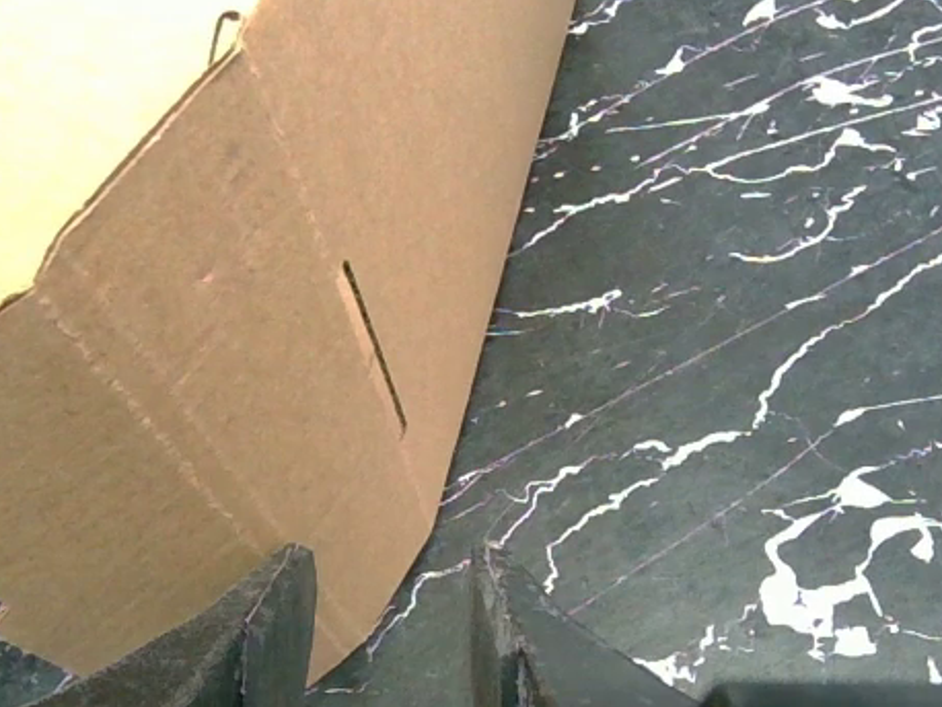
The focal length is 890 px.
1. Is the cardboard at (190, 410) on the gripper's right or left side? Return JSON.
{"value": "left"}
